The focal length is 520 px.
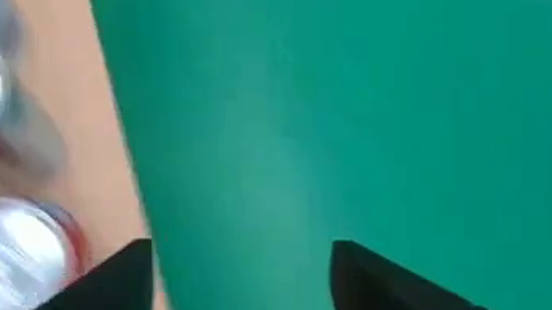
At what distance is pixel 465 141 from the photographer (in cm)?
45.2

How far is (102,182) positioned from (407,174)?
240 millimetres

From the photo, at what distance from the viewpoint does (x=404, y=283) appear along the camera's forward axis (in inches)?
3.43

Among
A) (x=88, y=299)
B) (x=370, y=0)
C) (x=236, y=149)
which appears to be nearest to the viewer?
(x=88, y=299)

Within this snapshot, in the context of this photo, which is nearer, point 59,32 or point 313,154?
point 59,32

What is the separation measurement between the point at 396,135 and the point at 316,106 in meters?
0.068

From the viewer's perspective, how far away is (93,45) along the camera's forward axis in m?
0.373

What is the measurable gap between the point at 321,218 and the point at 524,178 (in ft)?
0.558

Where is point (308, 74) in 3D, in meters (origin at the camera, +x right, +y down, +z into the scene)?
(0.025, -0.067, 0.444)

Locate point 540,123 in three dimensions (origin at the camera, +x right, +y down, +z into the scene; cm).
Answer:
(21.5, -2.5, 46.8)

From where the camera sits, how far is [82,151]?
0.348 metres

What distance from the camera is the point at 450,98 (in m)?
0.460

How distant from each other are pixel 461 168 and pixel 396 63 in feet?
0.334

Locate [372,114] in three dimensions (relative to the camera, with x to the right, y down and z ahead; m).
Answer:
(0.077, -0.033, 0.444)

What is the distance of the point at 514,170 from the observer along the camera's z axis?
0.453 metres

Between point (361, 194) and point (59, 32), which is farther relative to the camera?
point (361, 194)

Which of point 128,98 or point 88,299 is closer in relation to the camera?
point 88,299

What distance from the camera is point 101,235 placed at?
334mm

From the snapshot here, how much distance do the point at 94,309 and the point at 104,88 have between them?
0.320 m

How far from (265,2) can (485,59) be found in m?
0.194

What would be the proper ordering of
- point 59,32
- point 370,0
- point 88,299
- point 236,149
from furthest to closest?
point 370,0
point 236,149
point 59,32
point 88,299

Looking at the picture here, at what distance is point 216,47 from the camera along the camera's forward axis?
43.6 cm

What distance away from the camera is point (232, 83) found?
42.9cm
